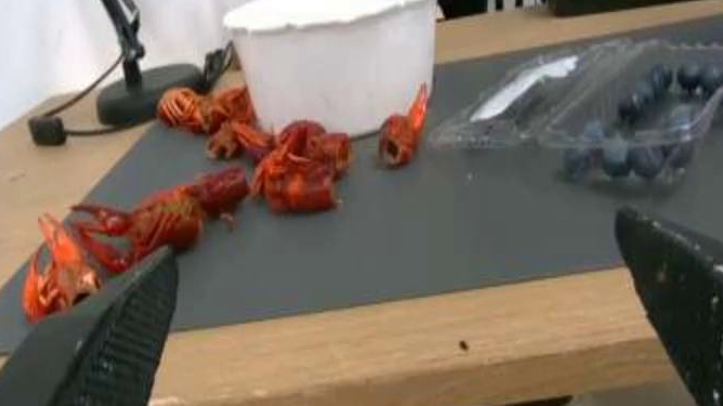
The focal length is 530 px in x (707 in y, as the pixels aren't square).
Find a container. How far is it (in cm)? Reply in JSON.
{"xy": [337, 54], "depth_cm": 45.5}
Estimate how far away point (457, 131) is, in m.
0.43
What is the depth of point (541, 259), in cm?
29.5
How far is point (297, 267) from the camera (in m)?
0.34
